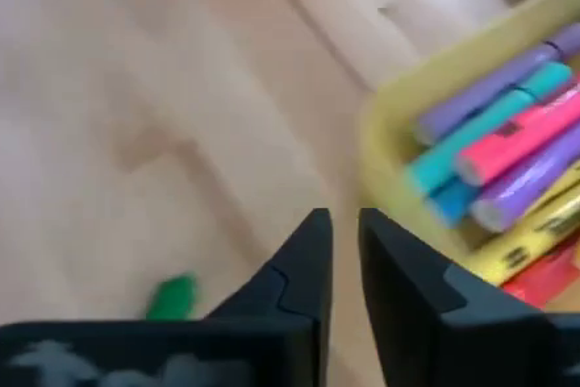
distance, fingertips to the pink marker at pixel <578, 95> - 0.15 metres
